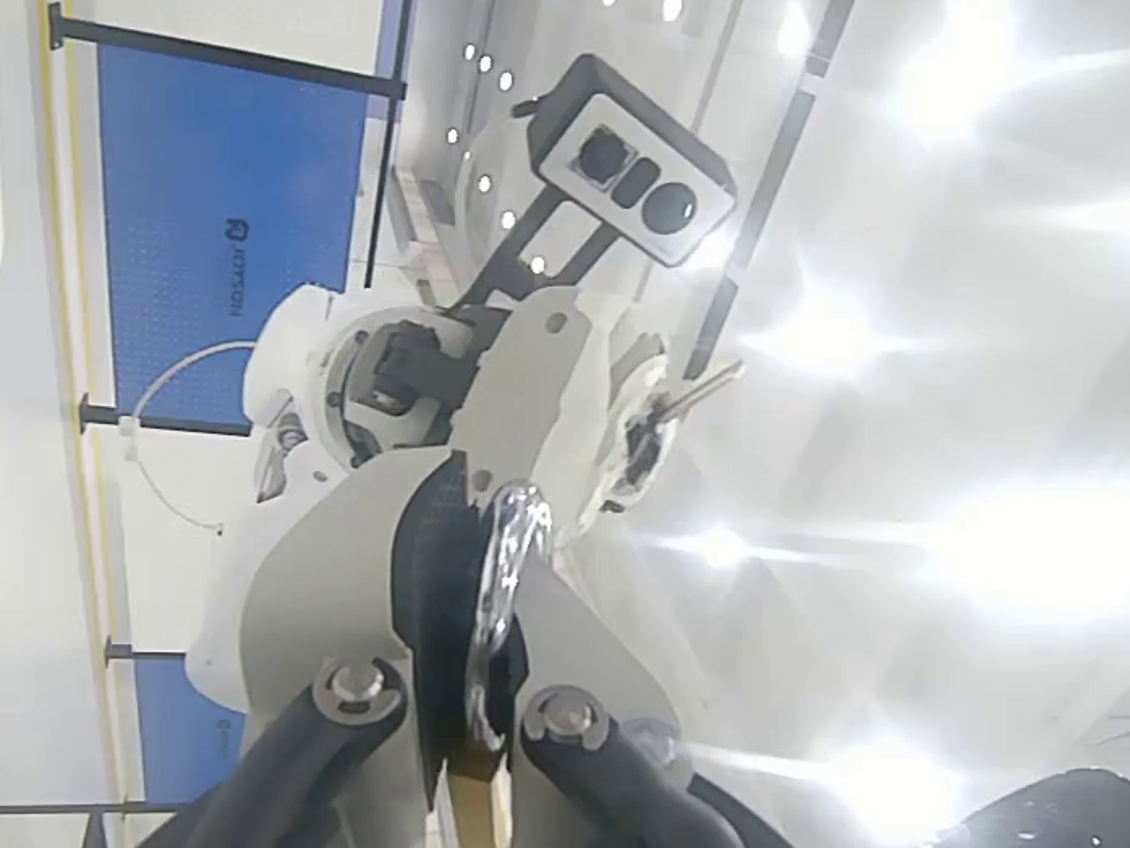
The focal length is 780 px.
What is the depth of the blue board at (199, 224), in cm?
292.0
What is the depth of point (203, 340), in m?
3.168
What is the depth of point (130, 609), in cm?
396.4
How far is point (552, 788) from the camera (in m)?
0.088
